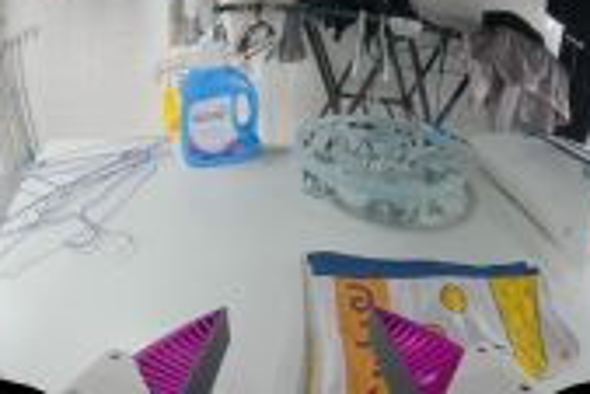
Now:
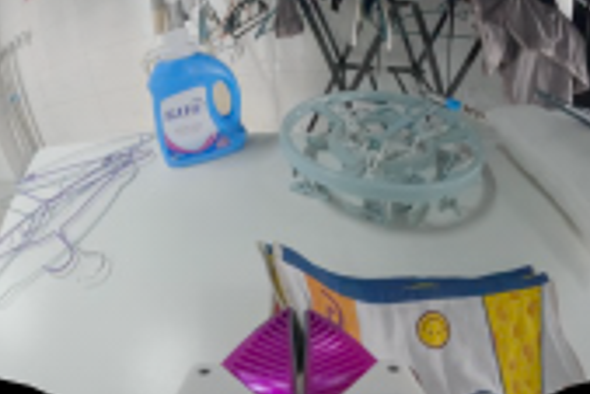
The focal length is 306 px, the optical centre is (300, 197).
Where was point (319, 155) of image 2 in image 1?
[329, 164]
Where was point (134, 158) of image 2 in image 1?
[152, 156]
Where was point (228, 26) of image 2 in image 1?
[242, 46]
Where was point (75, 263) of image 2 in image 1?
[98, 240]
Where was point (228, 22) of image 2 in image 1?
[242, 42]
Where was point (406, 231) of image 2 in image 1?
[401, 229]
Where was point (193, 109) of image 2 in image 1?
[219, 115]
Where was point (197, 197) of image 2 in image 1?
[217, 192]
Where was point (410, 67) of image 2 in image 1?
[400, 99]
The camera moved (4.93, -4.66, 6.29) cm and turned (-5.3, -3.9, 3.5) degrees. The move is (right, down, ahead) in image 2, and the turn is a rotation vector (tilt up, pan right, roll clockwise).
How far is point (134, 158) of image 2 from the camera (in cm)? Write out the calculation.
Match in image 1: (152, 156)
Lens distortion: too large to triangulate
Depth by eye: about 53.7 cm
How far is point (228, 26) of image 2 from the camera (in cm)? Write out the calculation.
Match in image 1: (242, 46)
Lens distortion: too large to triangulate
Depth by eye: about 76.6 cm
